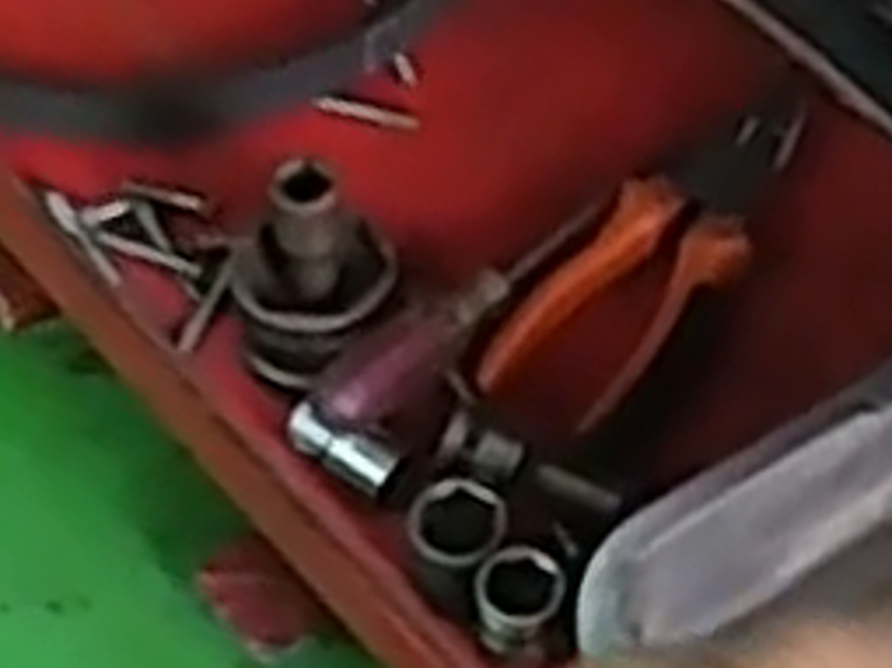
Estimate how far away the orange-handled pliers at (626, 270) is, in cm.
78.9
